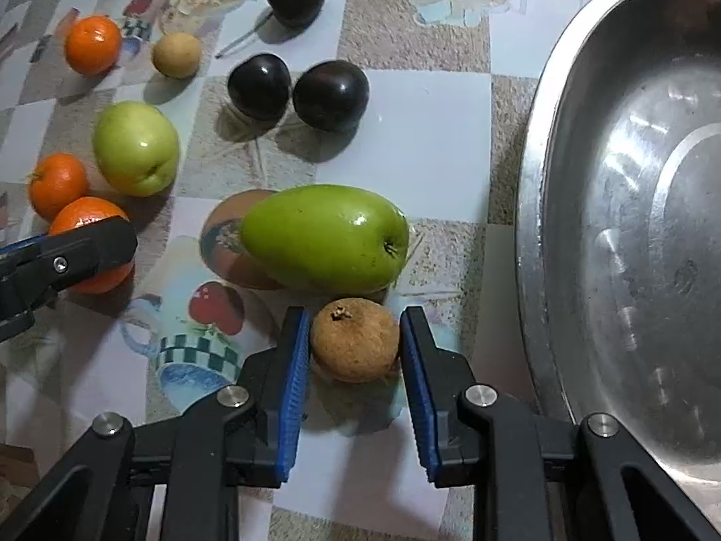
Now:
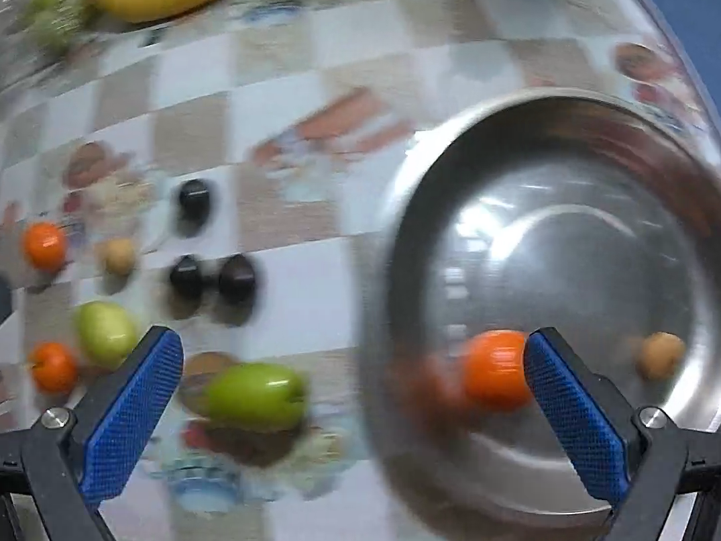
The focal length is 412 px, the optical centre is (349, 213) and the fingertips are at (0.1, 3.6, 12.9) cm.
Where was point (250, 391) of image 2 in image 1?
[313, 223]
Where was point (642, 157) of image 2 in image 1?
out of view
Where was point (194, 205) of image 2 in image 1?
[291, 3]
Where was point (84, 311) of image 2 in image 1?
[107, 112]
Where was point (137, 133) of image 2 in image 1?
out of view
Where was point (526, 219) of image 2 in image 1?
[705, 130]
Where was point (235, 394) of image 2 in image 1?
[286, 225]
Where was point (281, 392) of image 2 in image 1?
[363, 234]
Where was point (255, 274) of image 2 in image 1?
[365, 84]
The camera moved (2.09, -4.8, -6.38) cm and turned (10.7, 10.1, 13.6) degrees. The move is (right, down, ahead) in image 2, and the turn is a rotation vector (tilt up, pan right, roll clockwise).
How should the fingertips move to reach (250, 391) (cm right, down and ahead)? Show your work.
In image 1: (313, 223)
Lens distortion: too large to triangulate
Depth by eye ≈ 17.7 cm
Right of the camera ≈ -4.7 cm
Down from the camera ≈ 8.3 cm
From the fingertips = (right, down, depth) − fingertips = (-4.7, 8.3, 17.7) − (0.1, 3.6, 12.9) = (-4.8, 4.7, 4.8) cm
Between the fingers? no
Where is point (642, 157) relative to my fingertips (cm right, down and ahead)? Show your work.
In image 1: out of view, so can't triangulate
Depth by eye ≈ 20.9 cm
Right of the camera ≈ 18.3 cm
Down from the camera ≈ -3.5 cm
From the fingertips = (right, down, depth) − fingertips = (18.3, -3.5, 20.9) − (0.1, 3.6, 12.9) = (18.2, -7.1, 8.0) cm
Between the fingers? no
